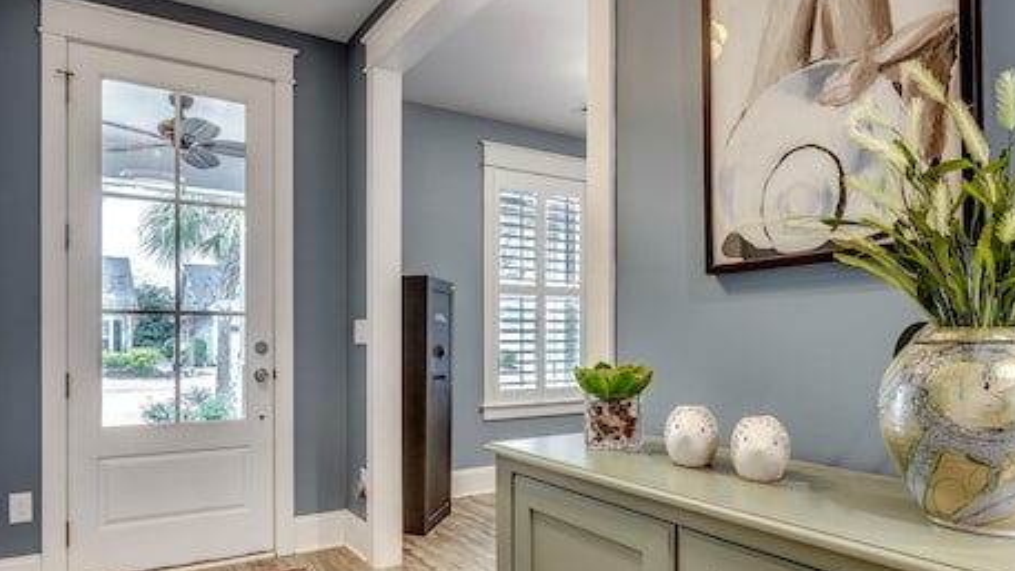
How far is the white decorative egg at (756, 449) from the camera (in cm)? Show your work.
Opposite edges: (761, 415), (761, 482)
Physical size ~ 11.3 cm
Apparent size = 482 - 415 = 67 px
Focal length ~ 660 px
Distance = focal length * physical size / apparent size = 660 * 11.3 / 67 = 111.3 cm
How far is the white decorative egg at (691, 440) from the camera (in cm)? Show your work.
Opposite edges: (691, 404), (691, 468)
Physical size ~ 11.9 cm
Apparent size = 468 - 404 = 64 px
Distance = focal length * physical size / apparent size = 660 * 11.9 / 64 = 122.7 cm
